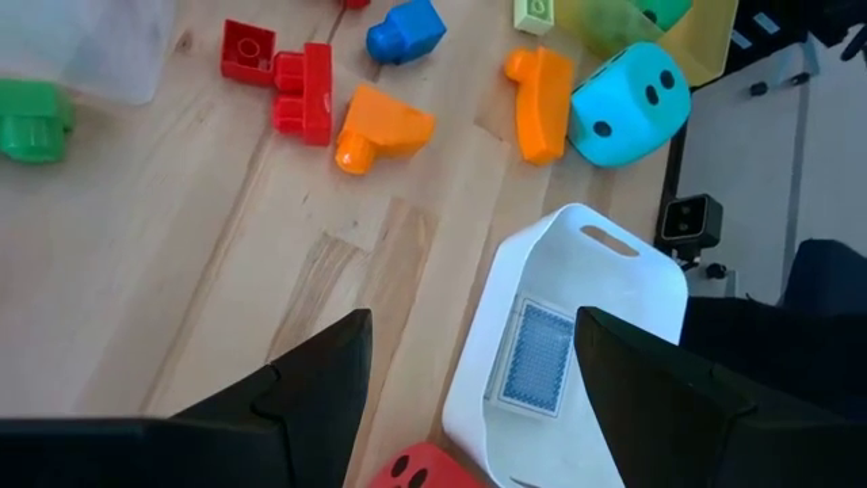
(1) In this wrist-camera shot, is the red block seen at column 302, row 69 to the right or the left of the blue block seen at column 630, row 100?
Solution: left
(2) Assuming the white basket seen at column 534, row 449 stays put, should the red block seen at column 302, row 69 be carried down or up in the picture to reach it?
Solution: down
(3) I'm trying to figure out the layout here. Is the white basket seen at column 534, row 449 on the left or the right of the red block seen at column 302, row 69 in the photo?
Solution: right
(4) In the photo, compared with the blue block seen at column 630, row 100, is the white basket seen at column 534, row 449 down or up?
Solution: down
